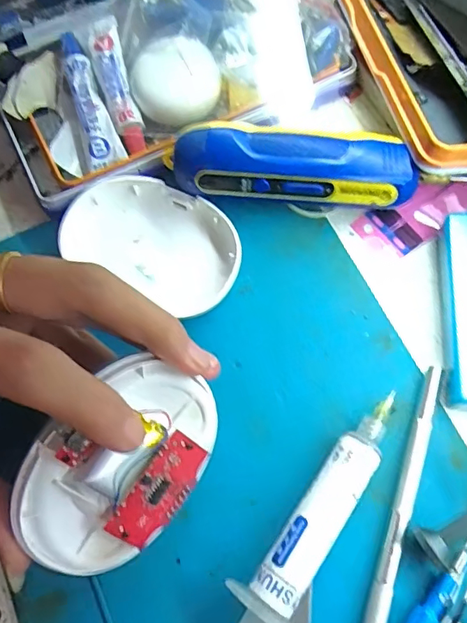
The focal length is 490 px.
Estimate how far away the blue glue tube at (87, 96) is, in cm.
26.3
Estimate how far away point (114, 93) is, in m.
0.261
